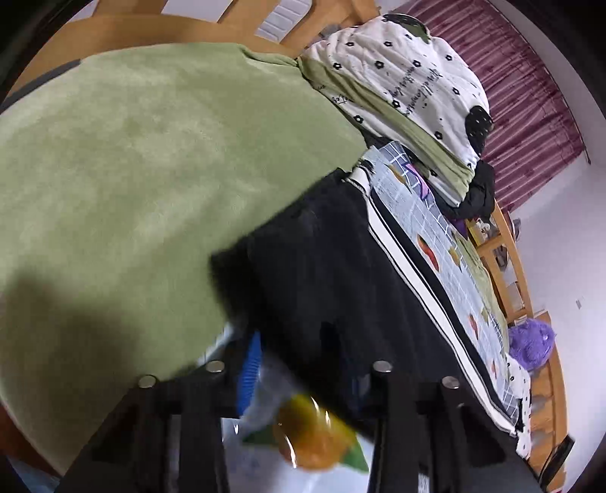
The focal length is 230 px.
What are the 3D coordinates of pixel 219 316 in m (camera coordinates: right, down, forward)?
(-0.037, 0.024, 0.101)

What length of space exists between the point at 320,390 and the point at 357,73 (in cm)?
69.8

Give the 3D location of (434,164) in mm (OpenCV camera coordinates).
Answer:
(371, -272, 519)

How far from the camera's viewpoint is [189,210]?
11.5cm

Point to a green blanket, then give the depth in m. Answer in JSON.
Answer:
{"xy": [132, 171], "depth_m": 0.097}

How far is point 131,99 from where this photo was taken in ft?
0.364

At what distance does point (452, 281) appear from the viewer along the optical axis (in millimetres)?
410

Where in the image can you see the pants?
[340,288]

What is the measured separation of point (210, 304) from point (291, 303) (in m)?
0.038

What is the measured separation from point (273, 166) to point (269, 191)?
3.6cm

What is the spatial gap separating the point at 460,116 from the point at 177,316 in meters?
0.738

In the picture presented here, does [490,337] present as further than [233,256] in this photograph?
Yes

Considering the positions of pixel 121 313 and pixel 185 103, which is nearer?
pixel 121 313

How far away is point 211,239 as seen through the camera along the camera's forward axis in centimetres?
11.7

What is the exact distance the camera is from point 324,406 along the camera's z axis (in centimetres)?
10.9

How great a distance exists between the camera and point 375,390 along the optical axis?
0.236ft

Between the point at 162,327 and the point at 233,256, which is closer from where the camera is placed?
the point at 162,327

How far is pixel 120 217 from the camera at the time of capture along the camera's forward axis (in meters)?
0.085

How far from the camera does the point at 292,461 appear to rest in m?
0.083
